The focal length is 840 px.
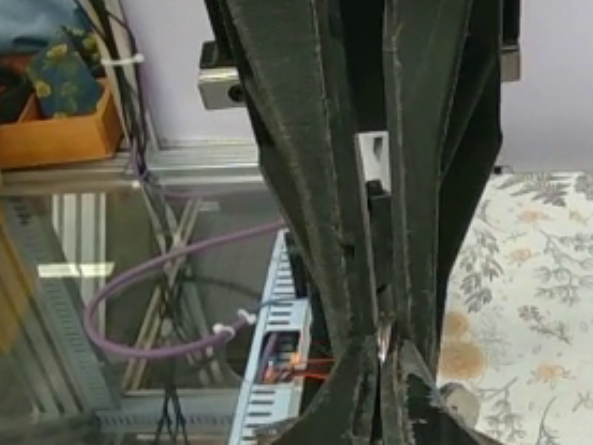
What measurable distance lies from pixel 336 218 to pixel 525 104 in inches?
29.32

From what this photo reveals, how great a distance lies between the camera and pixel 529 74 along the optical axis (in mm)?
830

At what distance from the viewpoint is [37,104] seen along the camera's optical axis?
95.4 centimetres

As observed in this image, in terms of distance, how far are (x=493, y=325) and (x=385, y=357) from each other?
54.9 centimetres

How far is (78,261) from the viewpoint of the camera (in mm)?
799

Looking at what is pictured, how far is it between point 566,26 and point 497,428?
1.365ft

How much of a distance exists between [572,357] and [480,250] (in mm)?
147

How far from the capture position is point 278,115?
154mm

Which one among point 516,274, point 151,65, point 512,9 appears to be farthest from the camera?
point 151,65

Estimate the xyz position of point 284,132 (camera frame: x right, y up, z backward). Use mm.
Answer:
(-2, 16, -154)

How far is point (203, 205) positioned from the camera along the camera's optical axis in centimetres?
85.7

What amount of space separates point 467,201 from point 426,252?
0.138 ft

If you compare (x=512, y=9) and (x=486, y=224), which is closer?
(x=512, y=9)

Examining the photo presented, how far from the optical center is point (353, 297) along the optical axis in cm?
15.2

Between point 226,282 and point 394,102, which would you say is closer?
point 394,102

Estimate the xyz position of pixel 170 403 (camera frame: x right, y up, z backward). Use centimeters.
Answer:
(-9.3, -13.6, -64.3)

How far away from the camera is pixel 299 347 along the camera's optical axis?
0.670 metres

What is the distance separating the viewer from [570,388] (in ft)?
1.956

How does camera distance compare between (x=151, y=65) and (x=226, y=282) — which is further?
(x=151, y=65)

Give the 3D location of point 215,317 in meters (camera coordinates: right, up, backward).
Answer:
(-0.066, -0.080, -0.717)

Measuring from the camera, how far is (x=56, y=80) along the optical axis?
3.149 ft

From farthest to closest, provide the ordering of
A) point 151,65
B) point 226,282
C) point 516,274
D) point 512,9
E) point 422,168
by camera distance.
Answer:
point 151,65 → point 226,282 → point 516,274 → point 512,9 → point 422,168

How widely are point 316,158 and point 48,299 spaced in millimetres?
651
